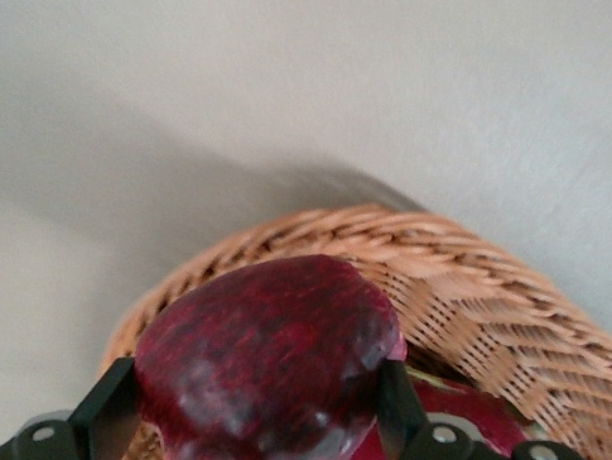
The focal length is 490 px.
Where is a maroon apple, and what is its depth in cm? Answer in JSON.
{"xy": [258, 365], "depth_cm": 12.4}
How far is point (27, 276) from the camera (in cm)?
27.9
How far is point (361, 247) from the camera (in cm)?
20.8
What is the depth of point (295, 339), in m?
0.129
